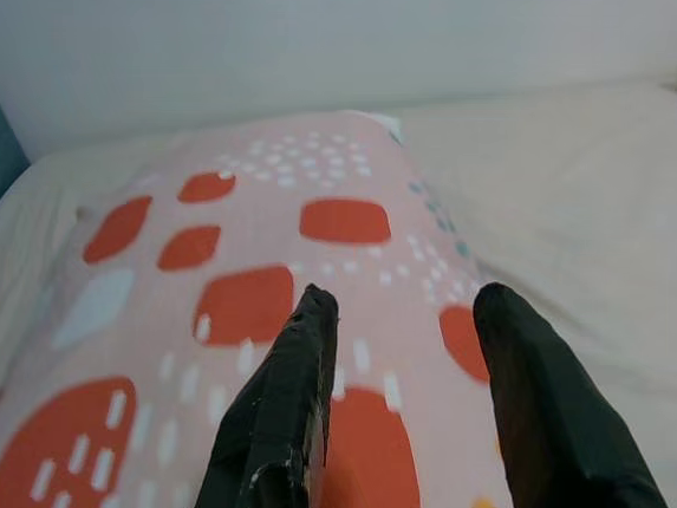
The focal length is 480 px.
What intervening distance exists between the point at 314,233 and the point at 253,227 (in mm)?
43

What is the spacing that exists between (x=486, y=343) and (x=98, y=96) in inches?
35.38

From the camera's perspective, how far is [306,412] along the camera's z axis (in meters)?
0.069

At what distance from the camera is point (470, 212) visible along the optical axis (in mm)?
610

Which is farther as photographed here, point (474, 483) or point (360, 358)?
point (360, 358)

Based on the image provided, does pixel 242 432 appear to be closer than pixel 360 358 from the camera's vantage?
Yes

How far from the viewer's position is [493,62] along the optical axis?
0.889m

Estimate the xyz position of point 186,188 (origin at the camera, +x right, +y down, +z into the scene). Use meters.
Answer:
(-0.114, -0.049, 0.371)

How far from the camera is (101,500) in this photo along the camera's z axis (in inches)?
7.76

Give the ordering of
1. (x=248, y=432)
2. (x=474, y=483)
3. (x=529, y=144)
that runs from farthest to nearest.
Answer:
(x=529, y=144)
(x=474, y=483)
(x=248, y=432)

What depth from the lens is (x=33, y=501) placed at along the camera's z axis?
203 mm

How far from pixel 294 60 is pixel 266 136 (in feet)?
1.471

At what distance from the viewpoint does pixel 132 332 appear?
267mm

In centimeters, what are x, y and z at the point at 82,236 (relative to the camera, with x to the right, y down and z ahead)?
(-19.2, -1.3, 37.0)

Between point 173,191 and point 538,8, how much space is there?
785 millimetres

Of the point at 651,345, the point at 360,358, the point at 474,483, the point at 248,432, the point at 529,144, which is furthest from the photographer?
the point at 529,144

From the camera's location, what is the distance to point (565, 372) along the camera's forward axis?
0.235ft

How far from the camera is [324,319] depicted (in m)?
0.094

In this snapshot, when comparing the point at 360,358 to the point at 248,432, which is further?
the point at 360,358

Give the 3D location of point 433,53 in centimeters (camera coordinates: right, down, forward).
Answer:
(16.9, -35.8, 86.5)

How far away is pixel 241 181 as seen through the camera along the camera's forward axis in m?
0.374

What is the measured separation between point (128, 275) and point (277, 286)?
10.4 cm

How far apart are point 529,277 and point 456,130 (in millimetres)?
382
